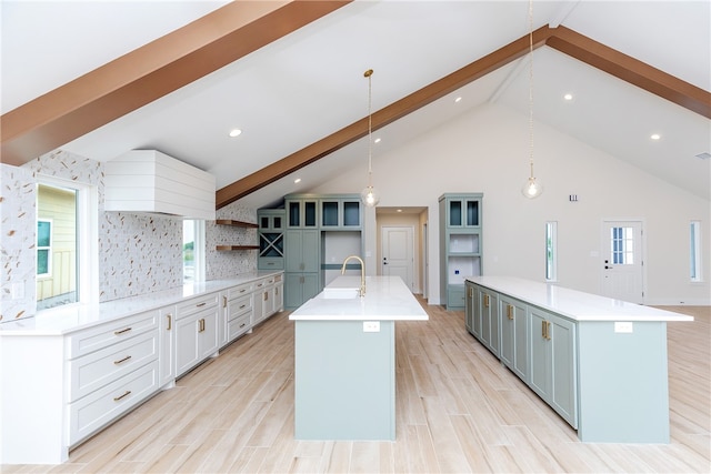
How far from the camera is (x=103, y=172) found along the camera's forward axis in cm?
311

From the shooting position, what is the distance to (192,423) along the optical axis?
8.28 feet

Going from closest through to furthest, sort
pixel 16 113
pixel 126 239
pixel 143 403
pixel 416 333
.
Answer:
pixel 16 113
pixel 143 403
pixel 126 239
pixel 416 333

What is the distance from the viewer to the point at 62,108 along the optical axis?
2143 mm

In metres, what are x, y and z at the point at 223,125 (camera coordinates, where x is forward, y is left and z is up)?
(3.47, 1.31, 1.11)

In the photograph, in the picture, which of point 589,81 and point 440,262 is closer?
point 589,81

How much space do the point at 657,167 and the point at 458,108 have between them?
400 cm

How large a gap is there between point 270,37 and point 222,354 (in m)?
3.41

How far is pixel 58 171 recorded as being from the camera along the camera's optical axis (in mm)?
2672

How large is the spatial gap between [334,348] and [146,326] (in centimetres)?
159

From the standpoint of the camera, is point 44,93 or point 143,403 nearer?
point 44,93

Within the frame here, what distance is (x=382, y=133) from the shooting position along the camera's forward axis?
5738 millimetres

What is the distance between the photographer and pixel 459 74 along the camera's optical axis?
449 cm

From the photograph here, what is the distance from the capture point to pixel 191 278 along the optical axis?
482 cm

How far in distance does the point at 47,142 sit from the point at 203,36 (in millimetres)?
1259

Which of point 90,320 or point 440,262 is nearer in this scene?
point 90,320

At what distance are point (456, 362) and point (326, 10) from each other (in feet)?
11.3

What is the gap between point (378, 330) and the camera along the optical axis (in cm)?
231

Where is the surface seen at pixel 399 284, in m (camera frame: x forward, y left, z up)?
(3.88, -0.49, -0.53)

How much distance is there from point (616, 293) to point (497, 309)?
5.13 meters

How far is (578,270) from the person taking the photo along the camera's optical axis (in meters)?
7.11

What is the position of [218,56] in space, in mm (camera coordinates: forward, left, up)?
(2283, 900, 1187)

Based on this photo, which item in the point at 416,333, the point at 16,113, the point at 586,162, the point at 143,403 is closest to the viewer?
the point at 16,113
